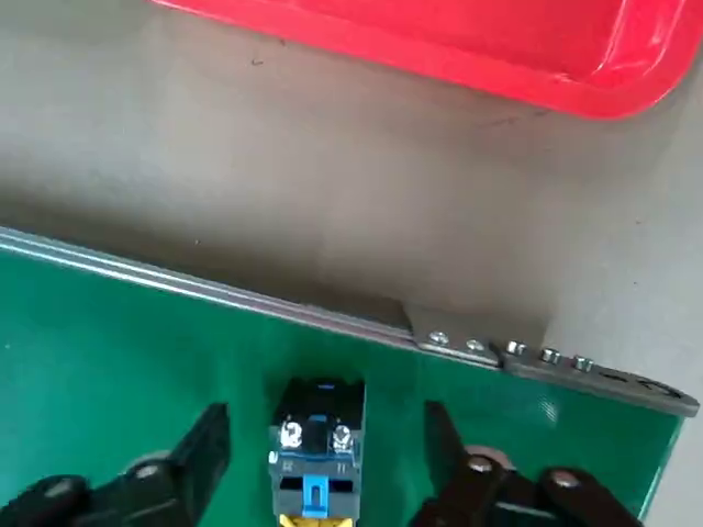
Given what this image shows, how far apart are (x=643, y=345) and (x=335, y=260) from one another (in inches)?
6.89

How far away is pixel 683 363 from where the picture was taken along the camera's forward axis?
0.763ft

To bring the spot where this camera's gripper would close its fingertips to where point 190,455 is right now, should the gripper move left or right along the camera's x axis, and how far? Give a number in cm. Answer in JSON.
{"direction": "left", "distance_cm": 3.4}

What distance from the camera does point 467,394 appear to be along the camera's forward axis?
169 mm

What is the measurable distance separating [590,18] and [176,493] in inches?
10.02

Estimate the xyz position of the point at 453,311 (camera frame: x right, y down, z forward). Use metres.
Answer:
(0.054, 0.025, 0.231)

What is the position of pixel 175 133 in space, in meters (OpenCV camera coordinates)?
(-0.093, -0.069, 0.221)

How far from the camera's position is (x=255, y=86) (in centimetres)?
21.5

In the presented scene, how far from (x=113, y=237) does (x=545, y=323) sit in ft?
0.79

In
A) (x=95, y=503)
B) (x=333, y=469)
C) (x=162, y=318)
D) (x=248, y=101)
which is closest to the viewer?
(x=95, y=503)

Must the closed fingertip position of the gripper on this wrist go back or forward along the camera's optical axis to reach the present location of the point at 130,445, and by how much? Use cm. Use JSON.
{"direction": "forward", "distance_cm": 2.2}

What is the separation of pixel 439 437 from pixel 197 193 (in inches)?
6.86

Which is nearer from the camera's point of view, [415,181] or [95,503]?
[95,503]

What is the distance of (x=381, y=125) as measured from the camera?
0.22 metres

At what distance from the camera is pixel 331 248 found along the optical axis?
0.747 feet

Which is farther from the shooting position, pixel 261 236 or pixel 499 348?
pixel 261 236

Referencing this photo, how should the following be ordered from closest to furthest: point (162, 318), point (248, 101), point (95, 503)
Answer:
1. point (95, 503)
2. point (162, 318)
3. point (248, 101)

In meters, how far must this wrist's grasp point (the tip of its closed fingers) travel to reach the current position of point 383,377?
0.03

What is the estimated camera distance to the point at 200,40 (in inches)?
8.36

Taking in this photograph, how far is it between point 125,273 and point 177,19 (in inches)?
5.30

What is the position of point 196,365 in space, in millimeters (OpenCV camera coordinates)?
(-63, 40, 171)

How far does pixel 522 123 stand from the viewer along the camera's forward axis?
0.21 metres

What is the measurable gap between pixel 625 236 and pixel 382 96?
0.482ft

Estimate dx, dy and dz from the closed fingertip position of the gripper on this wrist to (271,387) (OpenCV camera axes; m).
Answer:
(-0.024, -0.006, 0.016)

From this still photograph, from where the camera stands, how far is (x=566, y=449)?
171mm

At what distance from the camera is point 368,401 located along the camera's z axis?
171 millimetres

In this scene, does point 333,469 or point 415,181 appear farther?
point 415,181
